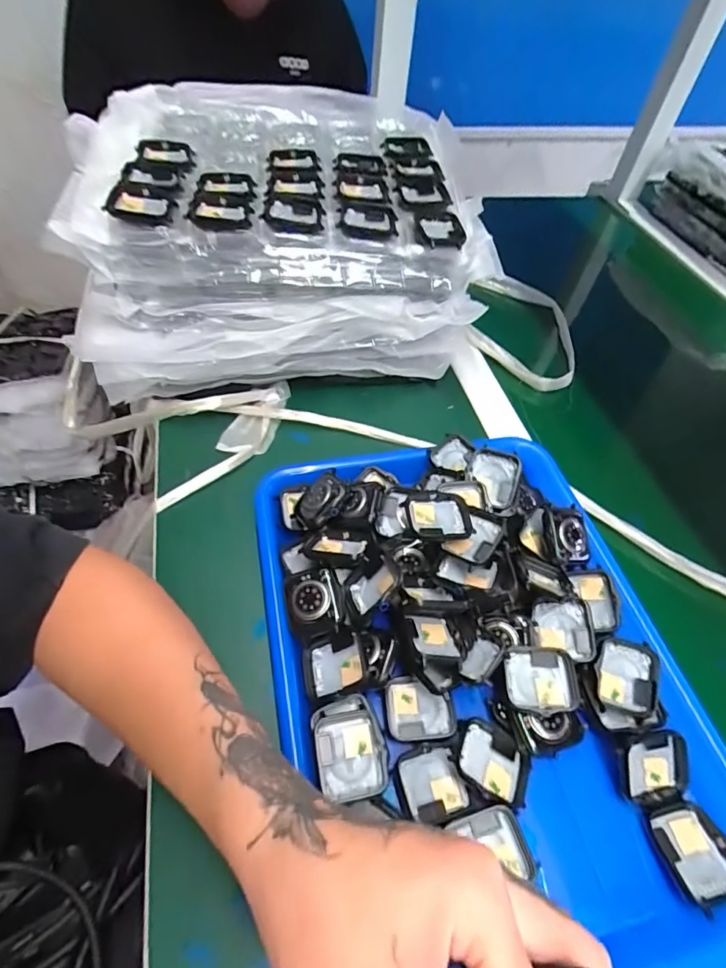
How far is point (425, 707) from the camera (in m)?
0.292
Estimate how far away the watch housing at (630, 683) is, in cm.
29.9
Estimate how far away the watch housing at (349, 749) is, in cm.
27.4
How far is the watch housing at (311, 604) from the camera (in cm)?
30.6
